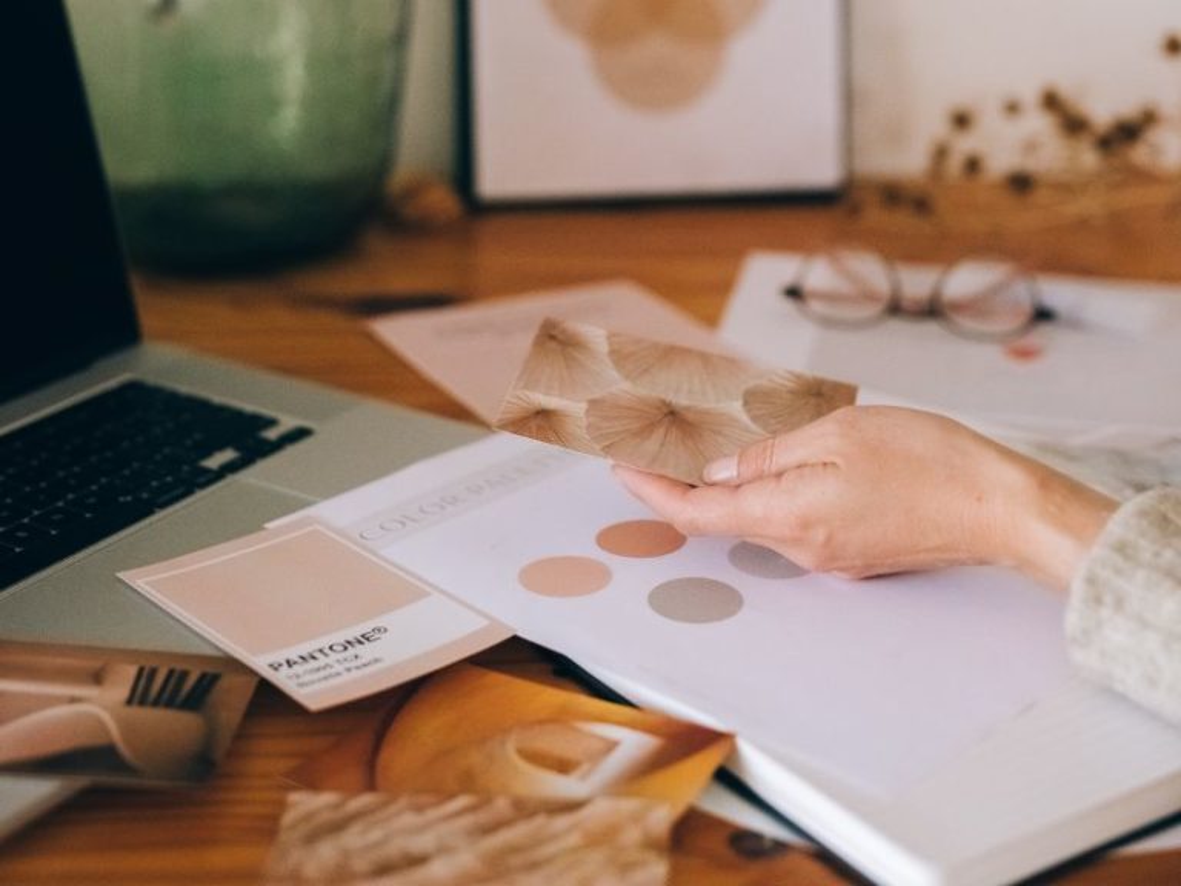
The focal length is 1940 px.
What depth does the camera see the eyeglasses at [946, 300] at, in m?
0.976m

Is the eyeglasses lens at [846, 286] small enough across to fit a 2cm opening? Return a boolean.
False

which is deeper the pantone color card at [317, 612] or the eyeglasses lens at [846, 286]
The eyeglasses lens

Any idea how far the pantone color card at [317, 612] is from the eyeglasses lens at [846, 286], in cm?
42.3cm

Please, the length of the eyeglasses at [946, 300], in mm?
135mm

